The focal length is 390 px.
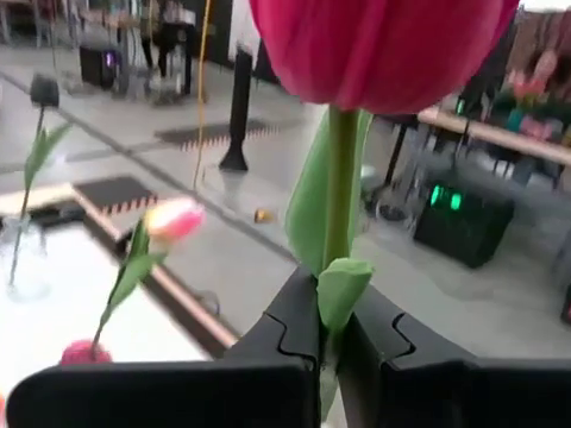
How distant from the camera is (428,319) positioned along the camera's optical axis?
80.94 inches

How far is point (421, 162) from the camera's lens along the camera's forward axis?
281.5 centimetres

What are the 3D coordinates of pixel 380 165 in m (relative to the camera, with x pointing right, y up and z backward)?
(0.883, 0.450, -3.594)

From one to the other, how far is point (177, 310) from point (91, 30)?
5284 millimetres

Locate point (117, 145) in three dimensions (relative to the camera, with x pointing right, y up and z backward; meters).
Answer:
(-1.560, 0.633, -3.549)

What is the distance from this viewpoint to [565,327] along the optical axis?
2156 mm

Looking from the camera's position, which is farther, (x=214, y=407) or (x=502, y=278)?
(x=502, y=278)

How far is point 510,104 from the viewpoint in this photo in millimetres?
2600

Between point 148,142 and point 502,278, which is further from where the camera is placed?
point 148,142

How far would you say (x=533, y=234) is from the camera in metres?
3.186

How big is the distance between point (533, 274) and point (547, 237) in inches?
29.53

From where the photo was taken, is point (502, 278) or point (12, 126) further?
point (12, 126)

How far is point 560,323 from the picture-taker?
2.184 metres

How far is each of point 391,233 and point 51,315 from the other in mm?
2543

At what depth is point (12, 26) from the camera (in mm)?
4658

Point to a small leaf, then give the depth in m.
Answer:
(340, 289), 0.075 m

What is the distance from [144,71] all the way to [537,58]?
4.331 meters

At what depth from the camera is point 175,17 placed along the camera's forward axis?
4688 millimetres
